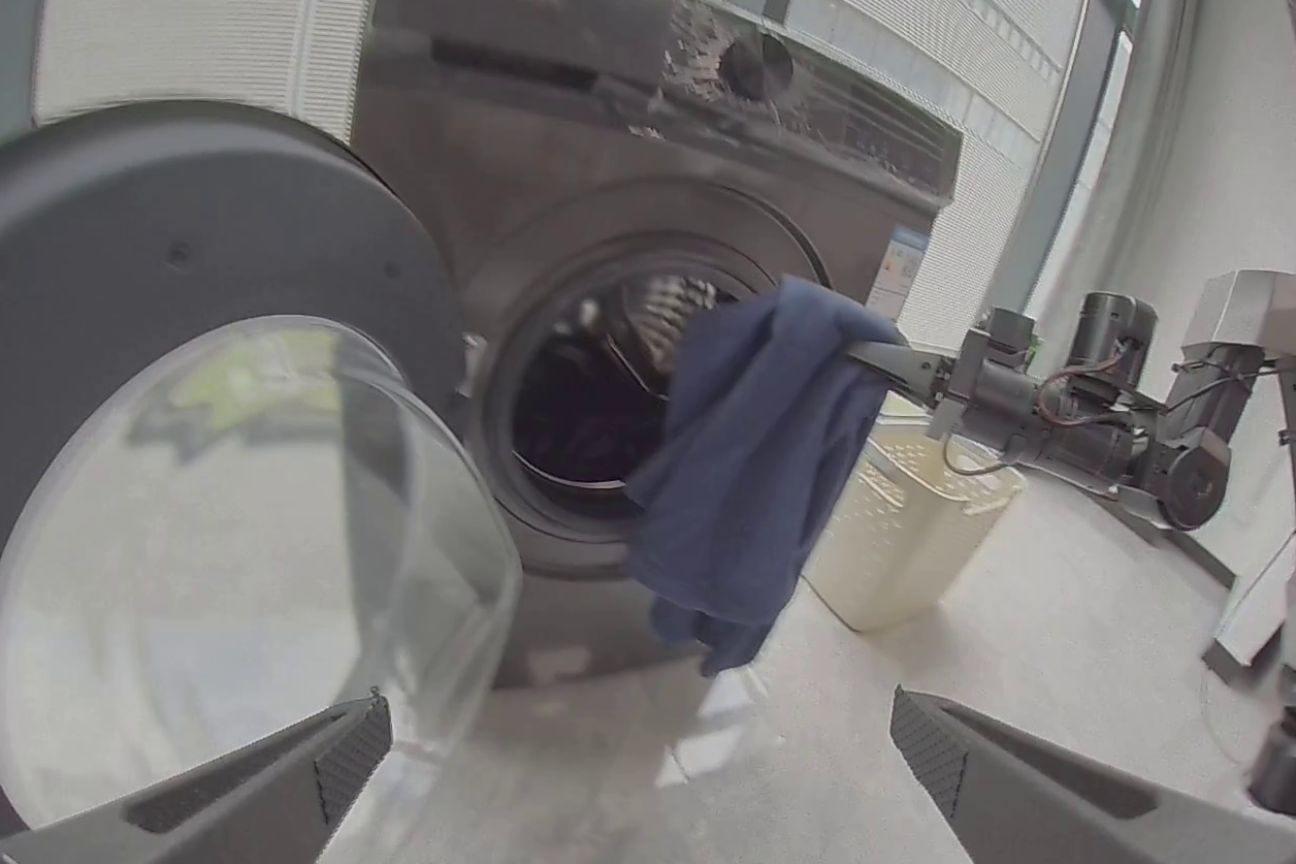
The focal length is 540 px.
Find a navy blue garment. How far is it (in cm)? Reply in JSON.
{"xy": [771, 414], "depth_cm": 38.3}
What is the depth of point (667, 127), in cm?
38.3
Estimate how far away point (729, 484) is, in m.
0.41
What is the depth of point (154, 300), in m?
0.13
